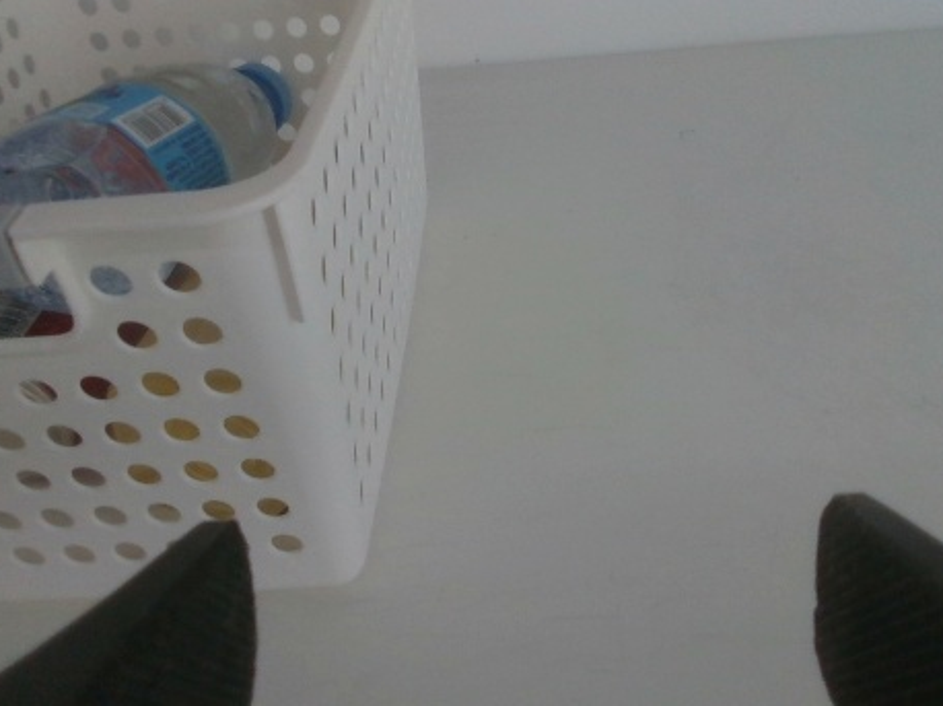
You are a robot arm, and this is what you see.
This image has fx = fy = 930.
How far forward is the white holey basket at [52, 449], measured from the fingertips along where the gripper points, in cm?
11

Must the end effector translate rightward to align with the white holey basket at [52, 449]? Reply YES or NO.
NO.

